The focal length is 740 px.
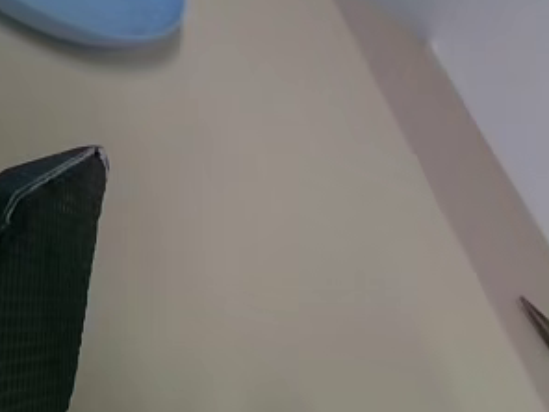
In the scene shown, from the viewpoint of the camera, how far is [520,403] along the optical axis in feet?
1.541

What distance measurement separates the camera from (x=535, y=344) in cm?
54.4

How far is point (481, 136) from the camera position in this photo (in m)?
0.780

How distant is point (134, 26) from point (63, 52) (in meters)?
0.056

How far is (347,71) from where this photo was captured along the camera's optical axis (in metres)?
0.645

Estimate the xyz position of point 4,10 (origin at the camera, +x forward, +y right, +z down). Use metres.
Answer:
(0.339, -0.127, -0.092)

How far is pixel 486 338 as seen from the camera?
49.5cm

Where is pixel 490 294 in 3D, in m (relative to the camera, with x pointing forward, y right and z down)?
(0.546, 0.159, 0.064)

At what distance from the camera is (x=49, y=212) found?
8.1cm

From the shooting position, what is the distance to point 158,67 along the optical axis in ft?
1.428

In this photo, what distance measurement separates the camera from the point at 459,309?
49.8 centimetres

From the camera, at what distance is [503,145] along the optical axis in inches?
29.93

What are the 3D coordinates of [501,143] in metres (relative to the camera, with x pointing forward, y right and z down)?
(0.762, 0.239, -0.066)

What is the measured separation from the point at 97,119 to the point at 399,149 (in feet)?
1.028

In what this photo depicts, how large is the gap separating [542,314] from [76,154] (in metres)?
0.549
